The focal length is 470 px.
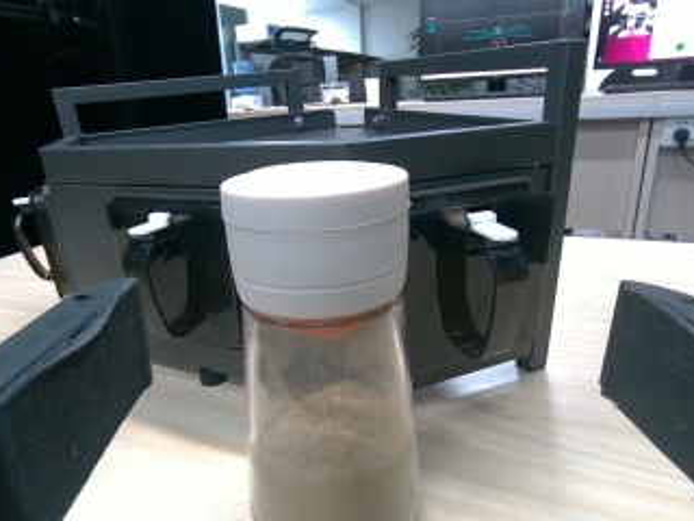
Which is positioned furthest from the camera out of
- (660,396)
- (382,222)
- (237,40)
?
(237,40)

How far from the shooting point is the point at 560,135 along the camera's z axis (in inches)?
8.67

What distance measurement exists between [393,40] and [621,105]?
2284mm

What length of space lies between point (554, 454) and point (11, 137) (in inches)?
68.29

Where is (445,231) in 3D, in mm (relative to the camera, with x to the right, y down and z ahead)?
(40, -12, 192)

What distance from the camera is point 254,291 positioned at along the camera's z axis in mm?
128

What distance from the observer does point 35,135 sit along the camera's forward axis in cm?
150.3

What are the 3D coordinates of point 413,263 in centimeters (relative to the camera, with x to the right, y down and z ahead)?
(2.9, 0.1, 20.7)

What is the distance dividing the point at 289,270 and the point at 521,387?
0.195 meters

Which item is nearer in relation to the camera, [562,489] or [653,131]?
[562,489]

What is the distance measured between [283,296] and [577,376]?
0.221 m

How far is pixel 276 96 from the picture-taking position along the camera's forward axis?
2681 mm

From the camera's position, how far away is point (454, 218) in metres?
0.188

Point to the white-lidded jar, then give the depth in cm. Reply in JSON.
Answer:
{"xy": [328, 335], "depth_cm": 12.8}

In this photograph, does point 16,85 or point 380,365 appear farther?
point 16,85

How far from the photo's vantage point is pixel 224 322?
0.236m

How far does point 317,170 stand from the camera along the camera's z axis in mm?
143

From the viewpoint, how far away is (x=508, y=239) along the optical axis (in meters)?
0.178
